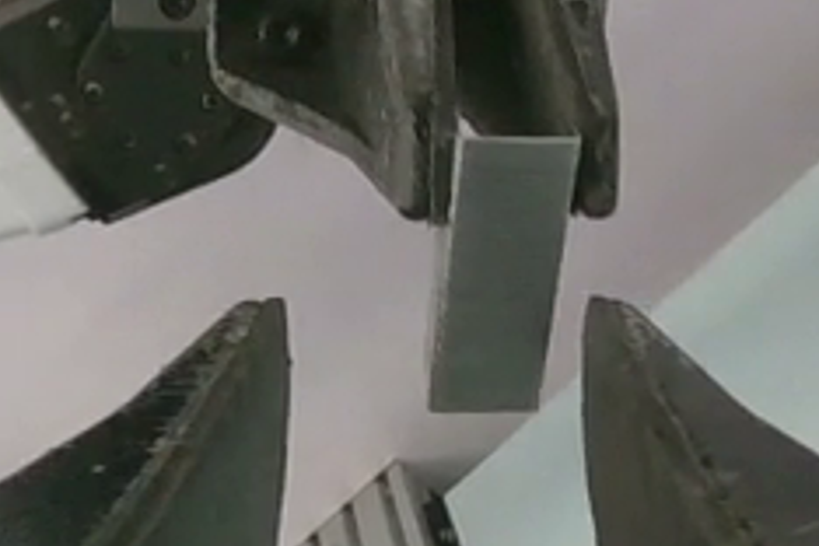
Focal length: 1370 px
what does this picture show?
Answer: a close-up of a grey rectangular piece held by one gripper, with the open fingers of another gripper in the foreground.
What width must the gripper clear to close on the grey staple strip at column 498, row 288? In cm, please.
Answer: 1.4cm
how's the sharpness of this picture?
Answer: a bit soft and blurry
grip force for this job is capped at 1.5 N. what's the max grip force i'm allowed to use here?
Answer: the grip force is capped at 1.5 N.
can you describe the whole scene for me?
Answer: a grey rectangular piece is held between the dark jaws of a gripper at the top, over a pale pinkish surface. two more dark fingers reach in from the lower left and lower right, with a gap between them. a pale ridged object is partly visible at the bottom, and a light bluish area fills the right side.
